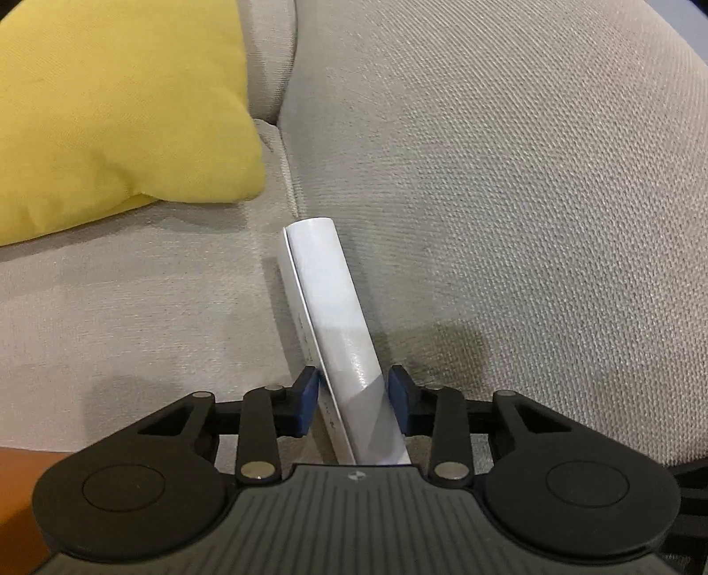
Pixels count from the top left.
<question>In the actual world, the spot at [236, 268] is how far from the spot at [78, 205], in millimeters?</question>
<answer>My estimate is 104 mm.</answer>
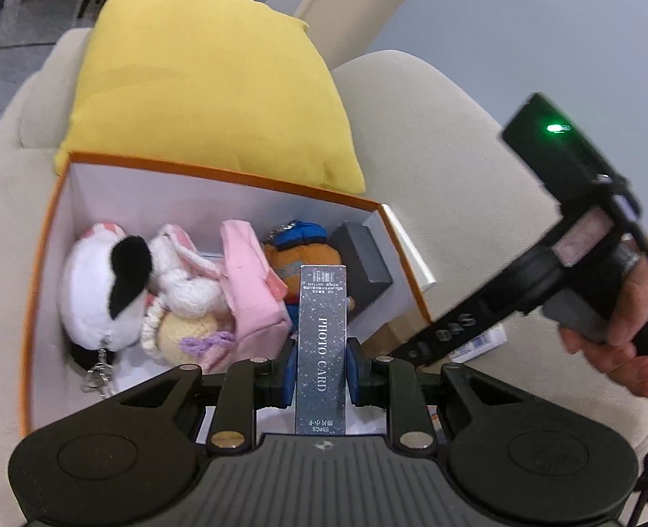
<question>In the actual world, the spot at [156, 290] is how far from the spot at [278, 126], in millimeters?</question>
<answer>My estimate is 258 mm.</answer>
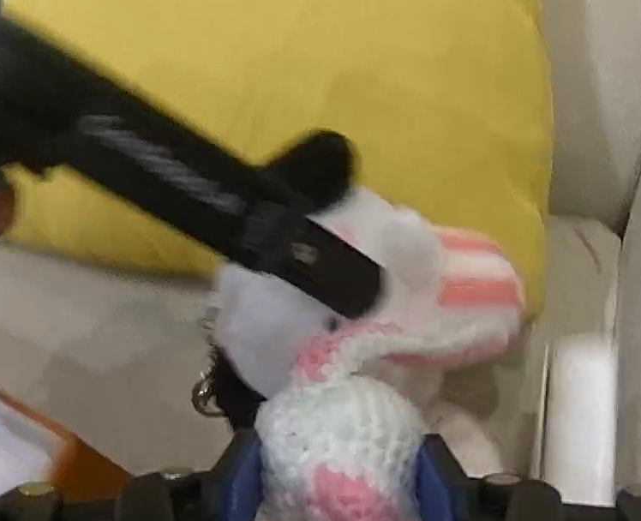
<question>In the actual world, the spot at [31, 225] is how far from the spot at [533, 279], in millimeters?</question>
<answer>My estimate is 313 mm.</answer>
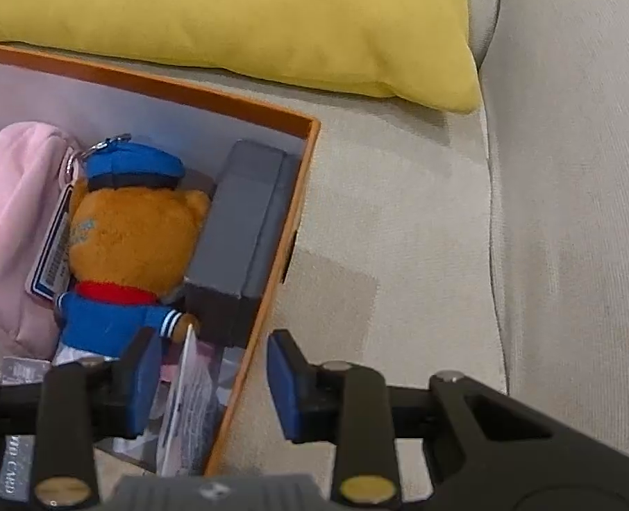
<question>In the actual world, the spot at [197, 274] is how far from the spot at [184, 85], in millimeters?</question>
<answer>My estimate is 79 mm.</answer>
